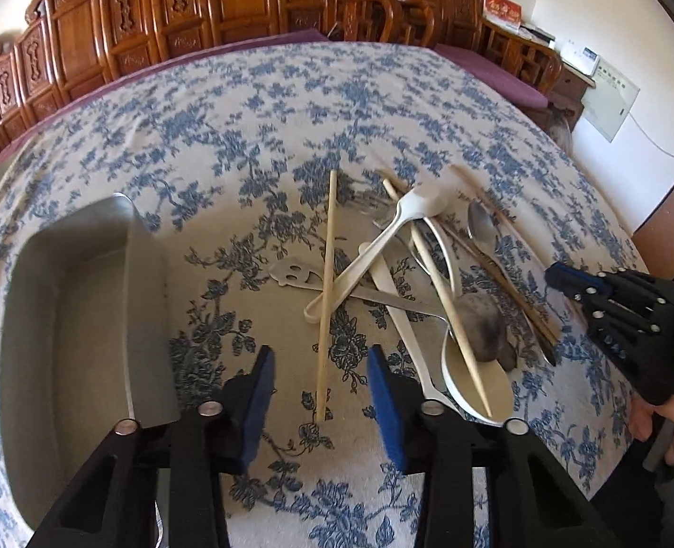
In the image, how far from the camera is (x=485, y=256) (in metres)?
0.21

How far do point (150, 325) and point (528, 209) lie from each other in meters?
0.34

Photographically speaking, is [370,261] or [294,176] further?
[294,176]

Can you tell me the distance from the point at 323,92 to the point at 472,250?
0.28 meters

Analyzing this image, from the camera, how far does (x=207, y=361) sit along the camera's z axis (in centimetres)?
15.5

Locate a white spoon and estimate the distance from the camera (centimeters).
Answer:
(370, 251), 19.2 centimeters

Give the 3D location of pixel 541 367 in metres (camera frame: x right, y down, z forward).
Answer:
(0.151, 0.066, 0.167)

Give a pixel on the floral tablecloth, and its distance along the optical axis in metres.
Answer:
(275,100), 0.316 metres

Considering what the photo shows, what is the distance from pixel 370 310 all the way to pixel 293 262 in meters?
0.06

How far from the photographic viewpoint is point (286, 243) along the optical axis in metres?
0.20

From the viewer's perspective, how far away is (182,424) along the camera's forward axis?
0.06 m

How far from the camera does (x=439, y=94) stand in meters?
0.37

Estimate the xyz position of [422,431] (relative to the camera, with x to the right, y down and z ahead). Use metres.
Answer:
(0.024, 0.044, 0.071)

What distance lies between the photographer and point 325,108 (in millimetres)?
307

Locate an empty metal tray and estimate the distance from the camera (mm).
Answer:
[76,317], 153 mm

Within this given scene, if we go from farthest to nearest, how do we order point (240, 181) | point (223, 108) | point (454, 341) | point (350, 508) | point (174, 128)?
point (223, 108), point (174, 128), point (240, 181), point (454, 341), point (350, 508)

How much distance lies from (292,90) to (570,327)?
416 millimetres

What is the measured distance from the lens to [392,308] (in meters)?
0.18

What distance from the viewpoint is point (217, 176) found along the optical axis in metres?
0.23

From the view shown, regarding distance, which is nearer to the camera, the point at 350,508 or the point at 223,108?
the point at 350,508

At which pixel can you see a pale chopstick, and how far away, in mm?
[326, 285], 185 mm
